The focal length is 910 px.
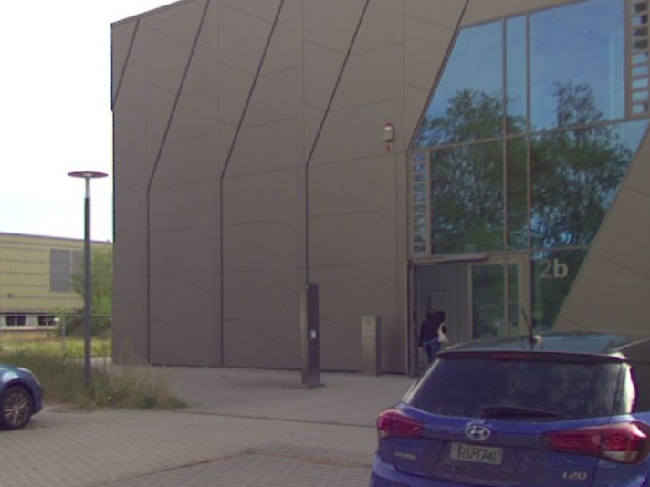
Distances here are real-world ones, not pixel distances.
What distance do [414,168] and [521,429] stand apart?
53.6 feet

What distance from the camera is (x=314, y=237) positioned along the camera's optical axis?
22.4 metres

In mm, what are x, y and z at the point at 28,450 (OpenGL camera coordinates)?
(-3577, -2435, -10530)

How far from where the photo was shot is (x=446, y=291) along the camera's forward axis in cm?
2267

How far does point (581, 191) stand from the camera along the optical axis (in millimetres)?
42461

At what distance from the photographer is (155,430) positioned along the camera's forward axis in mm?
12237

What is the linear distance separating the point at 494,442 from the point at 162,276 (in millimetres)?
20742

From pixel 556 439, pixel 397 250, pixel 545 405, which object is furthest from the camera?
pixel 397 250

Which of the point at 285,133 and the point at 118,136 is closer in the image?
the point at 285,133

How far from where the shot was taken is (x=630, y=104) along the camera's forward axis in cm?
1845

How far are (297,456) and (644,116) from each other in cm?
1131

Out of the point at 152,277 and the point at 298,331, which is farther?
the point at 152,277

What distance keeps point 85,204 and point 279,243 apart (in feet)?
23.3

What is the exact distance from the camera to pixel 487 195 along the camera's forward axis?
44848 mm

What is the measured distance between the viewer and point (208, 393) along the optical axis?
17.8 meters

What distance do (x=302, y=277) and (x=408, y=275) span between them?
287 centimetres

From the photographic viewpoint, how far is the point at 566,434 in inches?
188

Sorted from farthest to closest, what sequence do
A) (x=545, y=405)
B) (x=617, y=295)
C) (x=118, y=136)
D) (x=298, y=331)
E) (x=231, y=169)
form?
(x=118, y=136) → (x=231, y=169) → (x=298, y=331) → (x=617, y=295) → (x=545, y=405)

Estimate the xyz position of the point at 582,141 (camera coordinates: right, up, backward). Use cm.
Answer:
(1195, 458, -4562)

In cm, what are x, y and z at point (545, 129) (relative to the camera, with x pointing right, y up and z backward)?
(435, 219, -1935)

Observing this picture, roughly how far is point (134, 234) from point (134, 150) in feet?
7.94

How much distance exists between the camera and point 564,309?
1874 cm

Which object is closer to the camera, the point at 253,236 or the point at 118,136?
the point at 253,236
